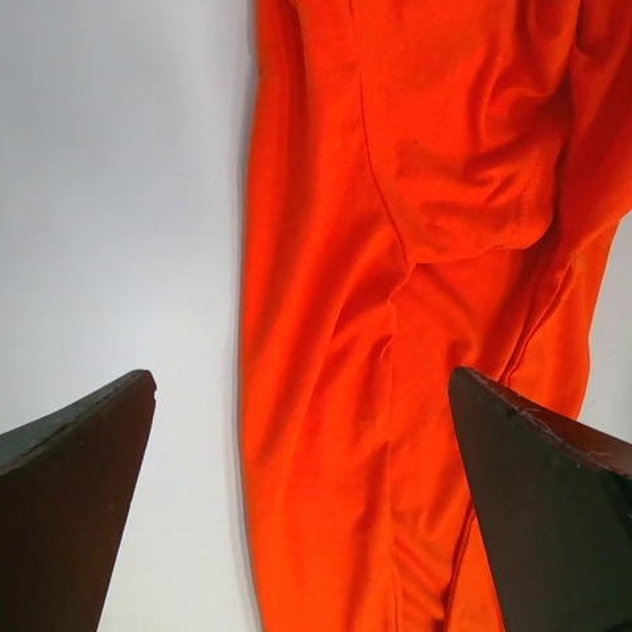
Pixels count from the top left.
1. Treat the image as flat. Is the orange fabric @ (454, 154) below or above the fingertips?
above
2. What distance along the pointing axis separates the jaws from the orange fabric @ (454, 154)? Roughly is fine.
15 cm
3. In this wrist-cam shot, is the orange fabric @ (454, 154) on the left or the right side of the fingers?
right
